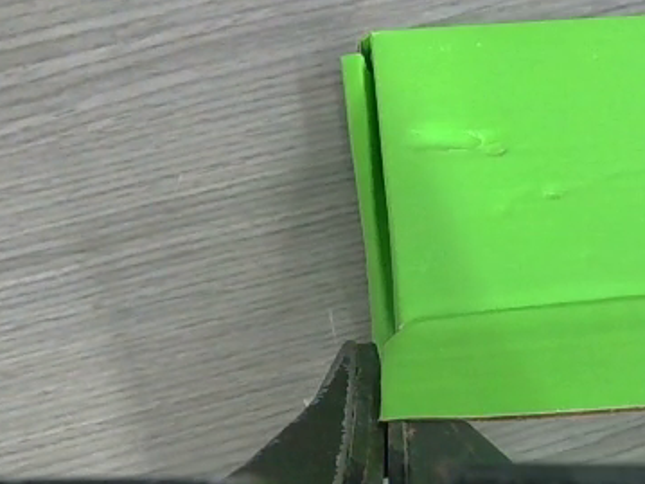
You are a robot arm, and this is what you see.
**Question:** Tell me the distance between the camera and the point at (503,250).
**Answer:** From the lens, the point at (503,250) is about 12.5 centimeters away.

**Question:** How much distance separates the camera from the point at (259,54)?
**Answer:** The estimated depth of the point at (259,54) from the camera is 19.0 centimeters.

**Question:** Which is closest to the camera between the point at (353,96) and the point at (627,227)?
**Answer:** Of the point at (353,96) and the point at (627,227), the camera is closer to the point at (627,227).

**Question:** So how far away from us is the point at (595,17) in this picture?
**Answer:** In this image, the depth of the point at (595,17) is roughly 19.0 centimeters.

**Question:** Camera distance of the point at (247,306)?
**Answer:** From the lens, the point at (247,306) is about 18.7 centimeters away.

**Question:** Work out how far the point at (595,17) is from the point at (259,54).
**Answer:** Going straight from the point at (595,17) to the point at (259,54) covers 9.2 centimeters.

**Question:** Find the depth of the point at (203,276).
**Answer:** The point at (203,276) is at a depth of 18.7 centimeters.

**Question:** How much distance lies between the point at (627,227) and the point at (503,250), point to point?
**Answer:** The direct distance between the point at (627,227) and the point at (503,250) works out to 2.3 centimeters.

